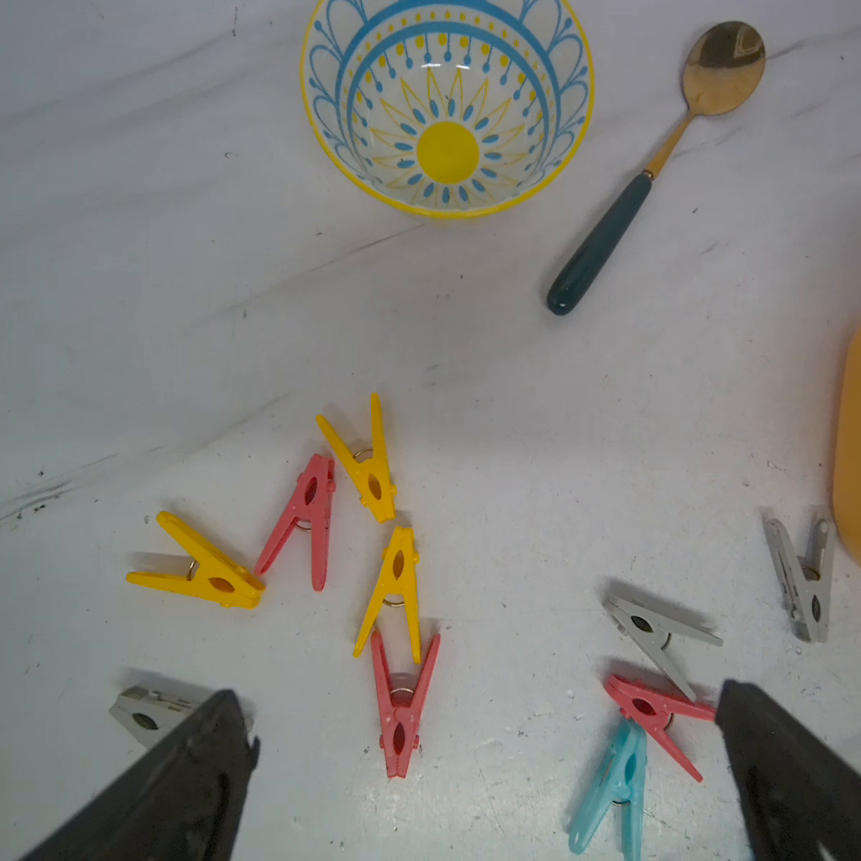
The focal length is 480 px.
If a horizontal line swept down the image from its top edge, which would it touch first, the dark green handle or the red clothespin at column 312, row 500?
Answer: the dark green handle
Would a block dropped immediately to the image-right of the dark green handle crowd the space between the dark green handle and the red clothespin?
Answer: no
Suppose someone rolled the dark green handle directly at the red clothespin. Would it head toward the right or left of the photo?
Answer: left
